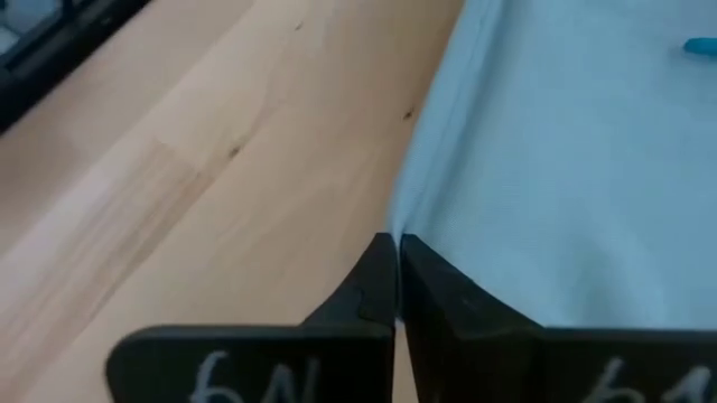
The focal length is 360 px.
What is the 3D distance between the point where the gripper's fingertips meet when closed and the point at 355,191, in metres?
0.048

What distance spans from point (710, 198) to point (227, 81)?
21.0cm

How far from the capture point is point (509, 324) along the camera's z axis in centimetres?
6.0

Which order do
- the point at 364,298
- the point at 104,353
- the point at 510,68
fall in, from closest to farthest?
the point at 364,298 < the point at 104,353 < the point at 510,68

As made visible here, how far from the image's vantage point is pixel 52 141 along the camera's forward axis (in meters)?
0.162

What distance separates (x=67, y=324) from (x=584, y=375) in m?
0.169

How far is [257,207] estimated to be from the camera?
0.489 feet

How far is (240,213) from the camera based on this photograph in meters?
0.149

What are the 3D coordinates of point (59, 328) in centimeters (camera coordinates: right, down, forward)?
(-11.3, 4.8, 13.6)

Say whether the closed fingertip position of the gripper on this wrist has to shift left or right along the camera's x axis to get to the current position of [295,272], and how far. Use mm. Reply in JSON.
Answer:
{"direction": "left", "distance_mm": 35}

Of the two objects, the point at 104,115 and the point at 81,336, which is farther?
the point at 104,115

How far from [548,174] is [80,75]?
21.8 centimetres

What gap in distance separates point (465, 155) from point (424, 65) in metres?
0.051

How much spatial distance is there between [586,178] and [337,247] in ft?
0.340

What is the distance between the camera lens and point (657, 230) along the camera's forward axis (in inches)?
5.47

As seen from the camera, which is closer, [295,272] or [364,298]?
[364,298]

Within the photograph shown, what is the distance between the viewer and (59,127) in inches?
6.45

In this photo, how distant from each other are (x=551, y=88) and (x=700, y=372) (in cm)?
14.8

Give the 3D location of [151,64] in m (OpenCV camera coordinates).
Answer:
(-0.099, -0.066, 0.173)

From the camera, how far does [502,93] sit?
157 millimetres

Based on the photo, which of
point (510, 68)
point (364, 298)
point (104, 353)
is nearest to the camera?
point (364, 298)

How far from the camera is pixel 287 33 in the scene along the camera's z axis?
0.177 m

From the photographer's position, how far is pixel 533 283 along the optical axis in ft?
0.436

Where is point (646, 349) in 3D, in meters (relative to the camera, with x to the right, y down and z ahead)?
(0.028, 0.014, 0.035)

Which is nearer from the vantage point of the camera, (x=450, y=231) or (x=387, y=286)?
(x=387, y=286)

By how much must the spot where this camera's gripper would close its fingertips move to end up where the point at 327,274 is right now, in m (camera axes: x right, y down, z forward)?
(-0.022, 0.009, 0.031)

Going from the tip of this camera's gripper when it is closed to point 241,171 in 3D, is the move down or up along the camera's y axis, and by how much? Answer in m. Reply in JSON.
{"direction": "up", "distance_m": 0.031}
